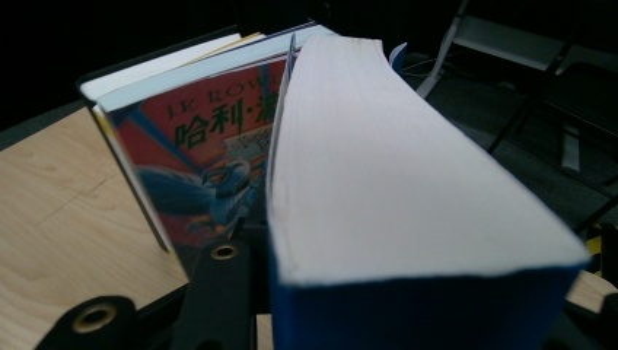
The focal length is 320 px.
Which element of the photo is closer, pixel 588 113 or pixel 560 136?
pixel 588 113

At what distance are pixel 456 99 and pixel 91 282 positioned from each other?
6.236 ft

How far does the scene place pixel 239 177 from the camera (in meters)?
0.266

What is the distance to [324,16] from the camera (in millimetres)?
1766

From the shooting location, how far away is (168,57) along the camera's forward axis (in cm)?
26.4

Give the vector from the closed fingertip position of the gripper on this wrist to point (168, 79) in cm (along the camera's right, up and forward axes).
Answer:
(-9.1, 6.2, 7.2)

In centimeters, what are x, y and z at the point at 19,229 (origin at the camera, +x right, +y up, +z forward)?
(-34.1, -6.4, 37.2)

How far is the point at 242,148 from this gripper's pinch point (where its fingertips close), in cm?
14.9

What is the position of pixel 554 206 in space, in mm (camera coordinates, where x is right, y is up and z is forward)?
(1042, -132, 1330)

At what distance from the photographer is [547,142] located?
5.236ft

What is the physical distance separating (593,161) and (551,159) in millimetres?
210

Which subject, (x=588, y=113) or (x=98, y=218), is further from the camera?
(x=588, y=113)

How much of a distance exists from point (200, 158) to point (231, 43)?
12.7 centimetres

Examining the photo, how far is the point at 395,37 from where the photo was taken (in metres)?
1.592

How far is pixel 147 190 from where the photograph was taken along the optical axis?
20.8cm

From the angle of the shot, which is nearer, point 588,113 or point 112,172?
point 112,172

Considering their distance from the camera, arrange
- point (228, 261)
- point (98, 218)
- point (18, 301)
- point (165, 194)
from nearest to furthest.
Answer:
point (228, 261) → point (165, 194) → point (18, 301) → point (98, 218)

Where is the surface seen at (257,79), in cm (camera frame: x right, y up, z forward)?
(-3.4, 6.4, 21.1)

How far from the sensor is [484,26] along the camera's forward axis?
1.606 meters

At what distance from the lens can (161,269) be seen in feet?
1.165

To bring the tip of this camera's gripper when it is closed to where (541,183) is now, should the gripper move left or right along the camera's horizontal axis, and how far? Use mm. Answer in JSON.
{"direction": "right", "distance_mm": 1038}

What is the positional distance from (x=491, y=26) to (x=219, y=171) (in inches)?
72.26

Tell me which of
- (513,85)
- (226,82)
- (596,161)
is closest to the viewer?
(226,82)

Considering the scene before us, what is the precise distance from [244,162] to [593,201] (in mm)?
1704

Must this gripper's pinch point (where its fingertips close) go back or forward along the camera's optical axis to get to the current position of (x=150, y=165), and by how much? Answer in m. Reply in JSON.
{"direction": "forward", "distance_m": 0.087}

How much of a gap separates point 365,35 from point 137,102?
74.65 inches

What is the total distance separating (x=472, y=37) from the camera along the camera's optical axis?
1.659 meters
